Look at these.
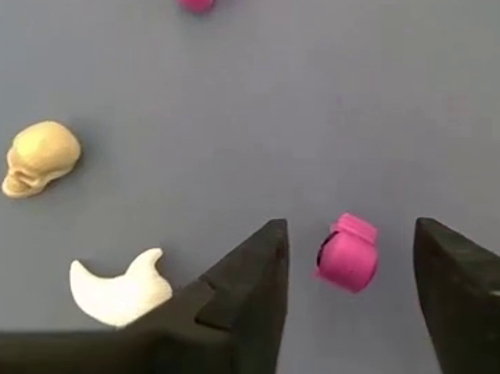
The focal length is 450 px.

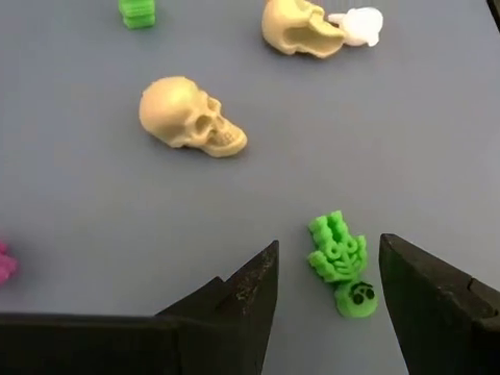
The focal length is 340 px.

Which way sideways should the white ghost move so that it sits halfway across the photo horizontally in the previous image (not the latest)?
right
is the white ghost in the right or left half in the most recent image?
right
